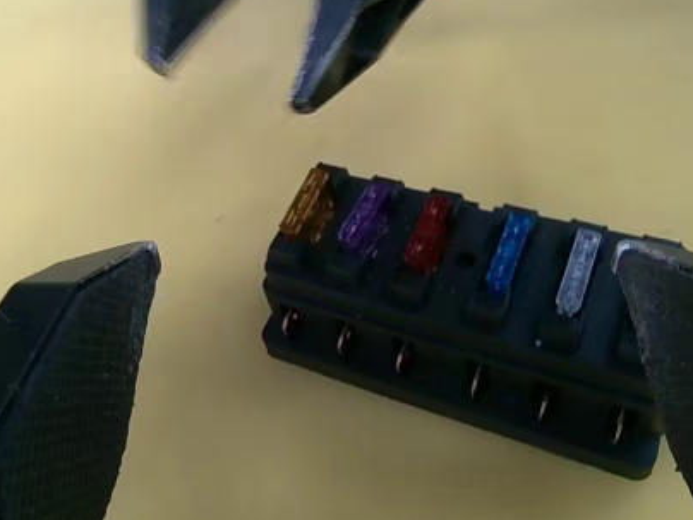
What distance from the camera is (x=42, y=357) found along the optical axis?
0.065m

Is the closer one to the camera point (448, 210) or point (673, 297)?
point (673, 297)

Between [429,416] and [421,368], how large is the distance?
0.014 meters

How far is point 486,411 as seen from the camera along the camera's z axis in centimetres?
15.8

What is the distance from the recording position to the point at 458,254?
6.34 inches

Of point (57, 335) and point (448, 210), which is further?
point (448, 210)

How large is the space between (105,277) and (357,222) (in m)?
0.086

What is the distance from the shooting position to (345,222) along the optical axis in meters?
0.162

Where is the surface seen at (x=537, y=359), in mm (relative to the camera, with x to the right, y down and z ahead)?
(40, 21, 146)

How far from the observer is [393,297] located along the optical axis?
6.19 inches

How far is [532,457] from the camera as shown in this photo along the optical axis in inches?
6.42

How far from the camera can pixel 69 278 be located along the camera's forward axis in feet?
0.254

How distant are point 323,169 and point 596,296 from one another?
0.247 ft

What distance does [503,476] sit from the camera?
6.35 inches

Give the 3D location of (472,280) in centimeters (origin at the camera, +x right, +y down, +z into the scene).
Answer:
(2.9, 0.4, 15.6)

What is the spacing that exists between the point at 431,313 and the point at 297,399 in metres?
0.047

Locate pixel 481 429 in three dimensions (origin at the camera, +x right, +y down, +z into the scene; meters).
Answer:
(0.032, 0.040, 0.165)

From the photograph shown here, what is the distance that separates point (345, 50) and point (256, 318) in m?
0.097

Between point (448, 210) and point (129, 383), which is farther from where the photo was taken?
point (448, 210)

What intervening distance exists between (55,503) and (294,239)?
0.104 meters

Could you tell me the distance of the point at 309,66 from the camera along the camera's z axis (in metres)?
0.127
